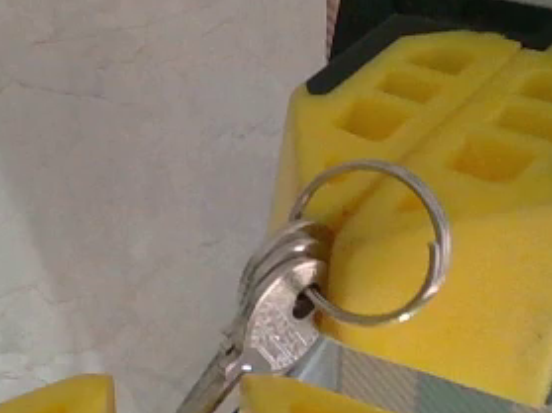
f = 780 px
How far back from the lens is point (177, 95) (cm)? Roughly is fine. 41
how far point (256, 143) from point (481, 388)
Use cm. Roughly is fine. 42
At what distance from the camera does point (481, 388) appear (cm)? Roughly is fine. 11
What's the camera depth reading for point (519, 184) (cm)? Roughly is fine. 11
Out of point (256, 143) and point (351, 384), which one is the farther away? point (351, 384)
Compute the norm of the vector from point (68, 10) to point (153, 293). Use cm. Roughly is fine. 17
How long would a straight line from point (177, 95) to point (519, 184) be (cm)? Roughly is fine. 32
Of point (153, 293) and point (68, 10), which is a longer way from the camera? point (153, 293)
